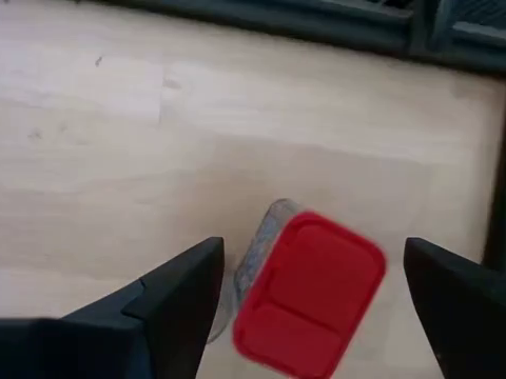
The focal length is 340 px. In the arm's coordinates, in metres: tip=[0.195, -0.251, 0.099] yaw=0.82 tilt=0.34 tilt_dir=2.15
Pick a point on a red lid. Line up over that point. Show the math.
Red lid: at (318, 279)
Going straight down, the gripper lands at: (304, 236)
Gap right in the picture ≈ 0.006 m
Gap up in the picture ≈ -0.017 m
Picture right, in the arm's axes = (cos(yaw), sin(yaw)) = (cos(0.82), sin(0.82)) = (0.682, 0.731)
Picture up, in the arm's axes = (-sin(yaw), cos(yaw)) = (-0.731, 0.682)
Move = gap right × picture right + gap up × picture up = 0.006 × (0.682, 0.731) + (-0.017) × (-0.731, 0.682) = (0.017, -0.007) m
Target = tip + move = (0.195, -0.251) + (0.017, -0.007) = (0.212, -0.258) m
Distance to move = √(0.017² + (-0.007)²) = 0.018 m
Already lined up (within 0.02 m)? 0.018 < 0.02, so yes
